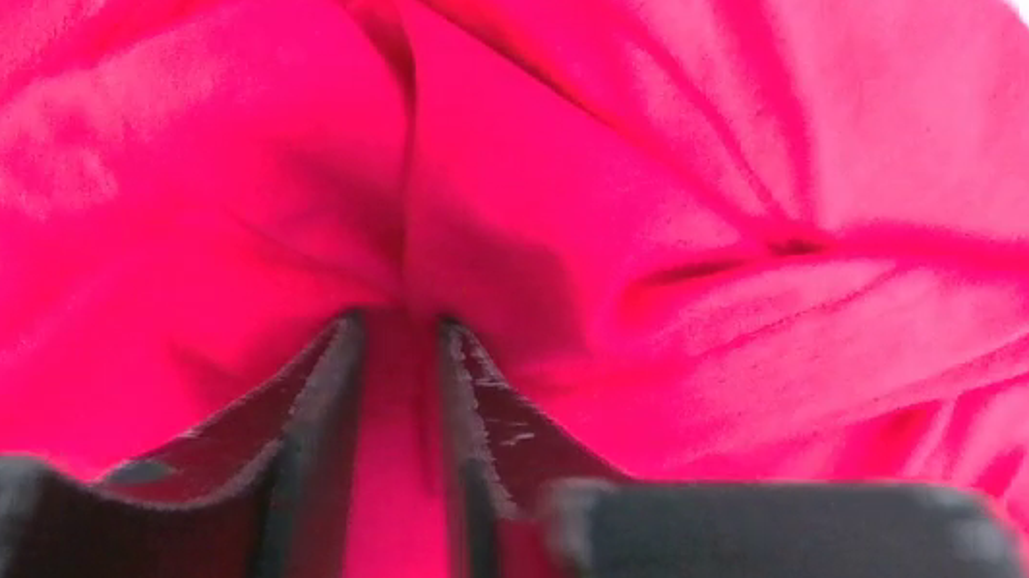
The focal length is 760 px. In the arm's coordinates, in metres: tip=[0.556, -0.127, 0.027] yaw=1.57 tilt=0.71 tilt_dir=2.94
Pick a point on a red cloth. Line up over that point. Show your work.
Red cloth: at (627, 74)
Where the gripper would land: (398, 333)
Gap right in the image ≈ 0.040 m
Gap up in the image ≈ 0.051 m
Image right, in the arm's axes = (cos(yaw), sin(yaw)) = (cos(1.57), sin(1.57)) = (0.001, 1.000)
Image up, in the arm's axes = (-sin(yaw), cos(yaw)) = (-1.000, 0.001)
Move = gap right × image right + gap up × image up = 0.040 × (0.001, 1.000) + 0.051 × (-1.000, 0.001) = (-0.051, 0.040) m
Goal = tip + move = (0.556, -0.127) + (-0.051, 0.040) = (0.505, -0.087) m
Length of the move = √((-0.051)² + 0.040²) = 0.065 m
Lined up before moving (within 0.02 m)? 0.065 ≥ 0.02, so no
